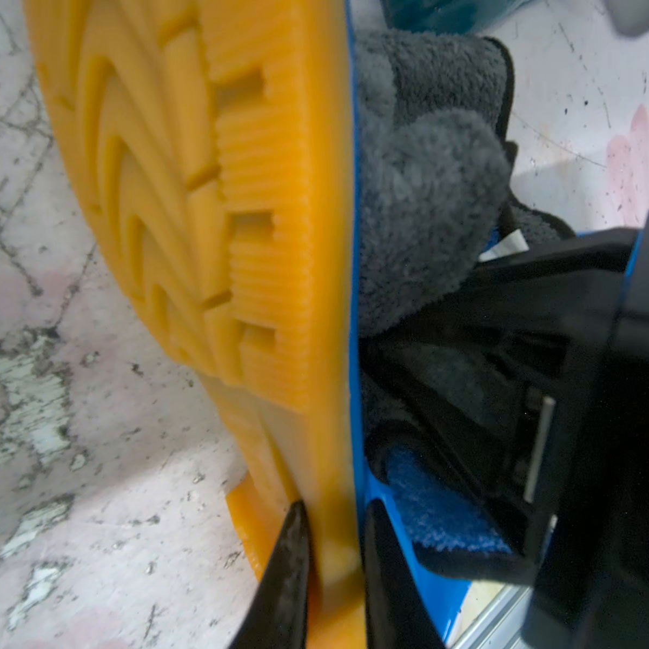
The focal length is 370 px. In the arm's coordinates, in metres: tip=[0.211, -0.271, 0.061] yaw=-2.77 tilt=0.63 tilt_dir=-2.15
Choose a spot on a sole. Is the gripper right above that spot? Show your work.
Sole: at (189, 197)
Spot straight below the gripper: (266, 443)
Offset right in the image ~ -0.035 m
Offset up in the image ~ 0.073 m
Image right, in the arm's axes = (cos(yaw), sin(yaw)) = (cos(-2.77), sin(-2.77)) = (-0.932, -0.363)
Image up, in the arm's axes = (-sin(yaw), cos(yaw)) = (0.363, -0.932)
Move = offset right * image right + offset up * image up = -0.035 * (-0.932, -0.363) + 0.073 * (0.363, -0.932) = (0.059, -0.055) m
Goal = tip + move = (0.211, -0.271) + (0.059, -0.055) = (0.270, -0.326) m
Length of the move = sqrt(0.059**2 + (-0.055)**2) = 0.081 m
Lined up (within 0.02 m)? 0.081 >= 0.02, so no
